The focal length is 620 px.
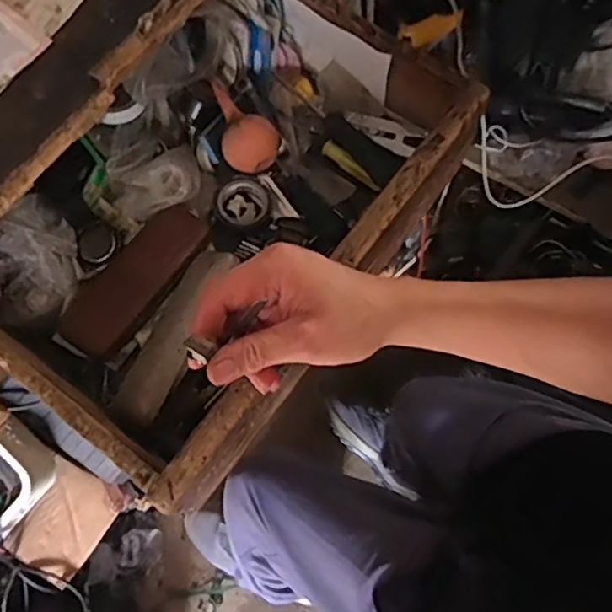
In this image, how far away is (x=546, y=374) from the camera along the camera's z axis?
0.407 meters

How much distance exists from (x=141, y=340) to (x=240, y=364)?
185 millimetres

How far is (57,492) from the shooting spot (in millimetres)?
926

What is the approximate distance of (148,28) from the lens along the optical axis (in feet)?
1.388

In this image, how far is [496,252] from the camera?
1.056 m

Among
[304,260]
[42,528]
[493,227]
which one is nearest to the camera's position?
[304,260]

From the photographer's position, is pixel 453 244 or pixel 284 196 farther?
pixel 453 244

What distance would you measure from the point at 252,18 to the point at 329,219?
7.52 inches

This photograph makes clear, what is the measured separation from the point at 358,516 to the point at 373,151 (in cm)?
36.2

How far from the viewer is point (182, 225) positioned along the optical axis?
1.775 feet

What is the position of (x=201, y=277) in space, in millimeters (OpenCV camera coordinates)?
(-83, -23, 496)

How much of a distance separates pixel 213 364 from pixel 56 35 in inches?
9.84

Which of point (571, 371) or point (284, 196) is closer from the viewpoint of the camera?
point (571, 371)

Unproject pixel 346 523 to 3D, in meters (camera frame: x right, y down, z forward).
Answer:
(0.041, 0.217, 0.616)

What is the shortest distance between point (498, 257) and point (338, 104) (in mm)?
560

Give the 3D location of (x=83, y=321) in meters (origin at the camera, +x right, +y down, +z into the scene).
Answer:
(-0.181, 0.013, 0.504)

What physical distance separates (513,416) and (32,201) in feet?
1.616

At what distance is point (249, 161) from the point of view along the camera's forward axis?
55.3 cm

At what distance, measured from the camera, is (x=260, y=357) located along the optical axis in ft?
1.207

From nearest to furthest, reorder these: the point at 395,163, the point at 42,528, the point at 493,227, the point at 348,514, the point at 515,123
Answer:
the point at 395,163
the point at 348,514
the point at 515,123
the point at 42,528
the point at 493,227

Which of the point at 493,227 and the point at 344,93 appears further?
the point at 493,227

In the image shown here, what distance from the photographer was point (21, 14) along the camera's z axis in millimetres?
422

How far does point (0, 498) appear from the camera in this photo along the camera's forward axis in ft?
2.754
